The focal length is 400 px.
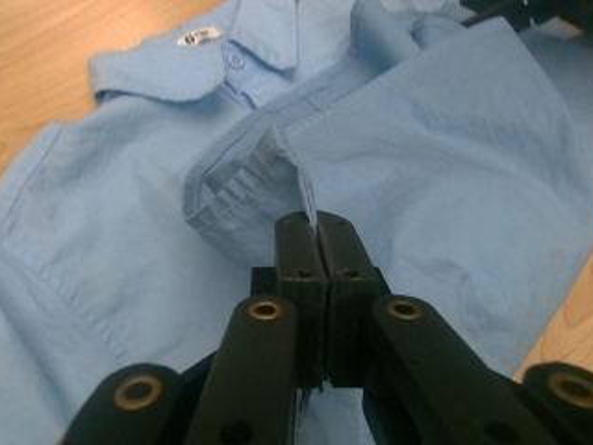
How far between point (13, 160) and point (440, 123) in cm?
22.8

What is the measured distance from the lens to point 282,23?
279 millimetres

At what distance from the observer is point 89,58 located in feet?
0.807

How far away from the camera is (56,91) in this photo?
0.229 metres

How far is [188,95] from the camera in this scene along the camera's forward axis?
235 mm

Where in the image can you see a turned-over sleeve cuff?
(238, 190)

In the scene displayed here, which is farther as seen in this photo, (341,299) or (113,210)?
(113,210)

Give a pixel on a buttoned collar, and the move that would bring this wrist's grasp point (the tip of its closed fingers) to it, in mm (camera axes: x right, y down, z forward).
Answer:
[234, 50], offset (-44, -120, 150)

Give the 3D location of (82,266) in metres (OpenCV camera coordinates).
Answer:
(-0.101, 0.021, 0.182)

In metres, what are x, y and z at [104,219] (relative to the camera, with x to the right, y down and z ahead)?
(-0.097, -0.001, 0.195)

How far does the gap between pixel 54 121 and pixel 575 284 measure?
11.89 inches

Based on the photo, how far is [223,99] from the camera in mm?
246

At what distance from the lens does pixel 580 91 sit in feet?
1.007

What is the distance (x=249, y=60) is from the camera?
26.3 centimetres

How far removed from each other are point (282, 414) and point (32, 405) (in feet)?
0.500

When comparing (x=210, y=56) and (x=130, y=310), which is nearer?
(x=130, y=310)

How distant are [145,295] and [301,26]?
218 millimetres

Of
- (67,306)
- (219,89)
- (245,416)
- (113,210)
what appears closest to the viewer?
(245,416)

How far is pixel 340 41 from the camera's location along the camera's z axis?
0.289 metres
